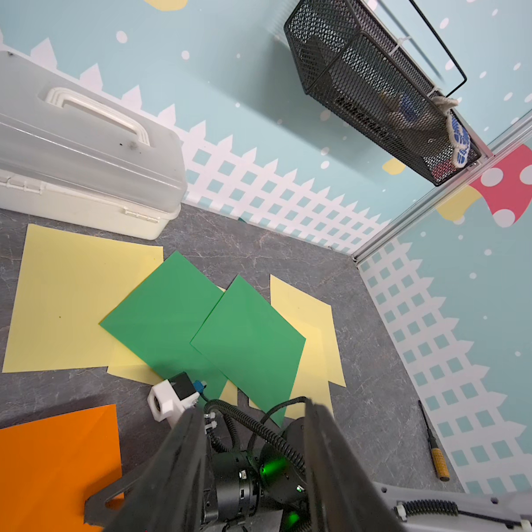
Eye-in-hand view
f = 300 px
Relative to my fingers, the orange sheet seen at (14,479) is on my left.
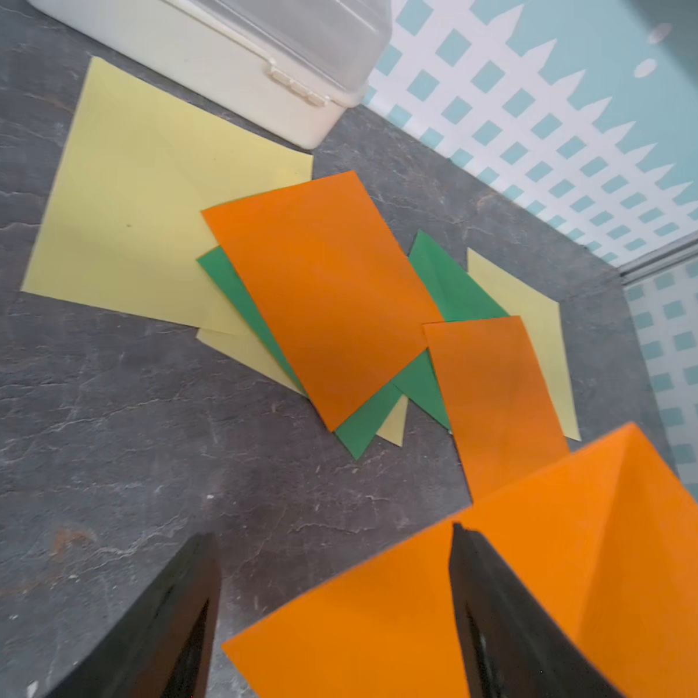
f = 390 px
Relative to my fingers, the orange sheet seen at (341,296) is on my right.
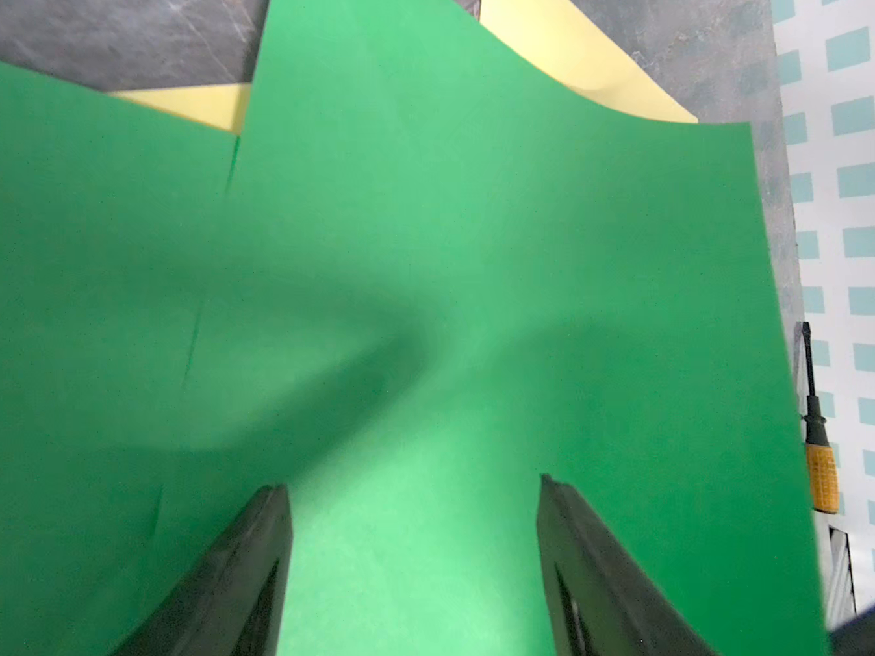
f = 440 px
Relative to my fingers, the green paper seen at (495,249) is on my right.
